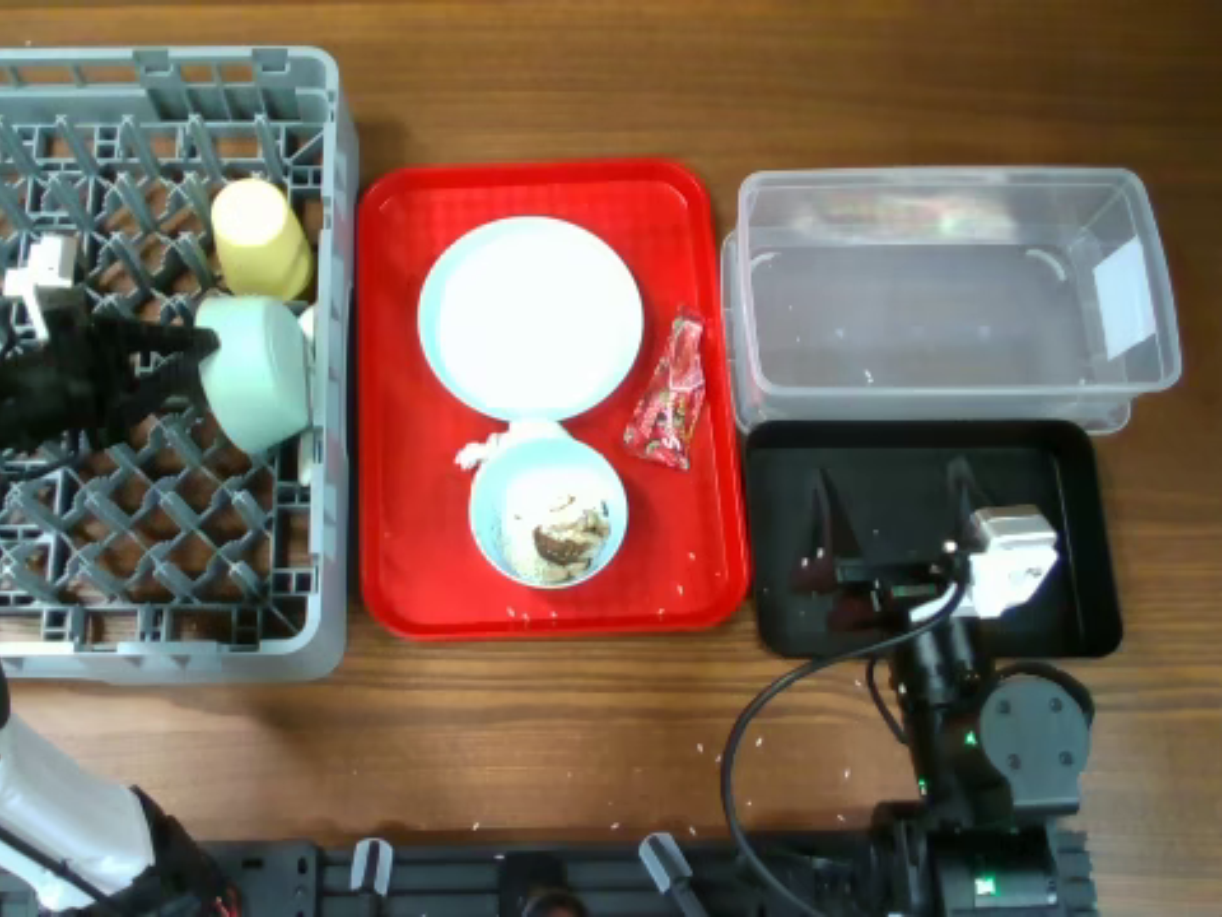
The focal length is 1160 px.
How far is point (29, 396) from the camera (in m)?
0.73
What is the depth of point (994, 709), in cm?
59.4
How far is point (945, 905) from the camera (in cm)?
62.7
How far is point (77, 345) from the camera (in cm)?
73.6
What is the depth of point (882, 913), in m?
0.73
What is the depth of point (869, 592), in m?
0.68
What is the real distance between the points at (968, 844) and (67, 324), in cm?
61.4
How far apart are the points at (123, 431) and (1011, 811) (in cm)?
58.5
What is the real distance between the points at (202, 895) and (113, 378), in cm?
33.4
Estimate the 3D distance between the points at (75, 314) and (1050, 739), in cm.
61.1
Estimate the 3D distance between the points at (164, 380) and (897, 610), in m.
0.48
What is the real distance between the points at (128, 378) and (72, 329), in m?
0.05
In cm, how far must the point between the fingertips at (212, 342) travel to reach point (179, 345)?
2.2
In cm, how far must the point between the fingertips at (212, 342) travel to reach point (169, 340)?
3.0
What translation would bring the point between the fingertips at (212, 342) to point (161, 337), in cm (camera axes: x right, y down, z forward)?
-3.0, -0.2, -1.9
